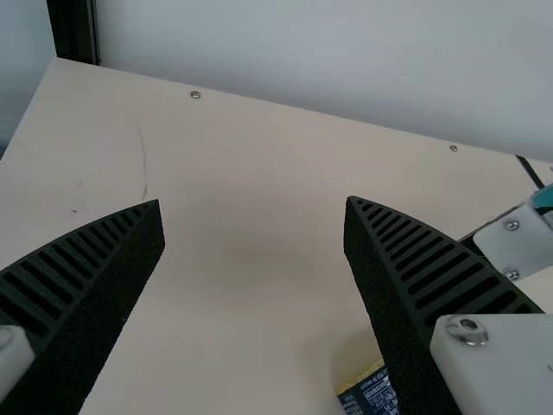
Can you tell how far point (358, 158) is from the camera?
roughly 0.481 m
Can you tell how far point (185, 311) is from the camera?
roughly 0.281 m
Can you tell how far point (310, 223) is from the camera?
roughly 0.382 m
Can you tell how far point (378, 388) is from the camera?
roughly 0.247 m
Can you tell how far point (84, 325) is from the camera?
roughly 0.082 m
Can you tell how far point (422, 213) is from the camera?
roughly 0.460 m
